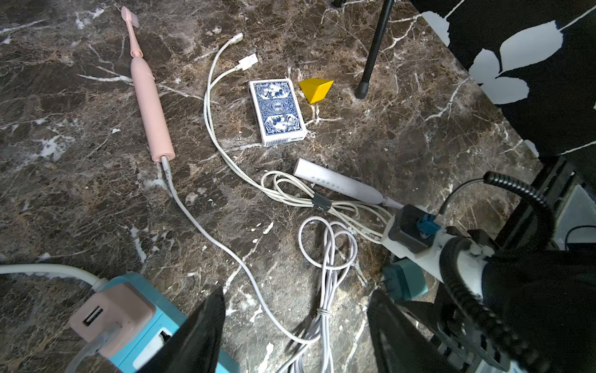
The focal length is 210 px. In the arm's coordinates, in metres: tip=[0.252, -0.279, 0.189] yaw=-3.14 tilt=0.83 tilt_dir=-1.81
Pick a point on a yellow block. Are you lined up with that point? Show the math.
Yellow block: pixel (315, 87)
Spot straight below the gripper: (257, 273)
Offset right in the picture ≈ 0.071 m
Offset up in the picture ≈ 0.243 m
Picture right, in the arm's axes = (cos(yaw), sin(yaw)) = (cos(-3.14), sin(-3.14)) = (-1.000, -0.002)
Picture up, in the arm's axes = (-sin(yaw), cos(yaw)) = (0.002, -1.000)
Move = offset right × picture right + offset up × picture up = 0.071 × (-1.000, -0.002) + 0.243 × (0.002, -1.000) = (-0.071, -0.243) m
New position = tip + move = (0.252, -0.279) + (-0.071, -0.243) = (0.181, -0.522) m
Distance to move = √((-0.071)² + (-0.243)²) = 0.253 m
Lined up (within 0.02 m)? 0.253 ≥ 0.02, so no
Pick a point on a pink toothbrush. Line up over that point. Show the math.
Pink toothbrush: pixel (143, 80)
Spot straight below the gripper: (257, 273)
Offset right in the picture ≈ -0.156 m
Offset up in the picture ≈ 0.215 m
Picture right, in the arm's axes = (cos(yaw), sin(yaw)) = (cos(-3.14), sin(-3.14)) = (-1.000, -0.002)
Picture up, in the arm's axes = (-sin(yaw), cos(yaw)) = (0.002, -1.000)
Move = offset right × picture right + offset up × picture up = -0.156 × (-1.000, -0.002) + 0.215 × (0.002, -1.000) = (0.156, -0.215) m
New position = tip + move = (0.252, -0.279) + (0.156, -0.215) = (0.408, -0.494) m
Distance to move = √(0.156² + (-0.215)²) = 0.266 m
Lined up already (within 0.02 m)? 0.266 ≥ 0.02, so no
